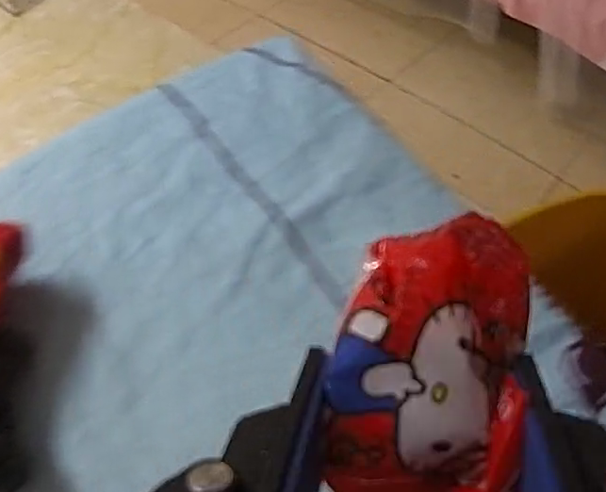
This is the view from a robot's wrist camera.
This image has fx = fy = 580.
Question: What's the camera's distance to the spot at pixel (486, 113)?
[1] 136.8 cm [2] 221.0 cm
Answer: 1

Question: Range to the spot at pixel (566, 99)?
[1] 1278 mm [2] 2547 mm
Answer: 1

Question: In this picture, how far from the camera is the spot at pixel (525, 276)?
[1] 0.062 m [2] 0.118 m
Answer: 2

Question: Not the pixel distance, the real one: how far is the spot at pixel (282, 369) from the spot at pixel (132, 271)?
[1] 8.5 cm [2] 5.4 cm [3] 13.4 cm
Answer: 1

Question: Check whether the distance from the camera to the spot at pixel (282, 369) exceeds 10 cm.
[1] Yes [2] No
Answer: 1

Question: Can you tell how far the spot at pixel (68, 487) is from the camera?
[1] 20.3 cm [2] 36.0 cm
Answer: 1

